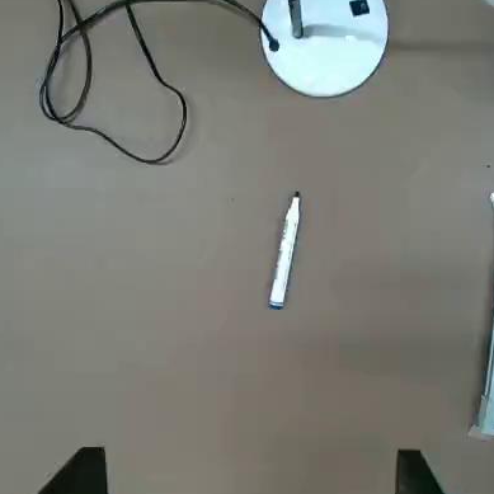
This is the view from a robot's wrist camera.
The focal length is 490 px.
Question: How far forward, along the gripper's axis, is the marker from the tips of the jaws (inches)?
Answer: The marker is 16.7 inches ahead.

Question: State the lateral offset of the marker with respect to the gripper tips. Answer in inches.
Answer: Around 0.2 inches to the right.

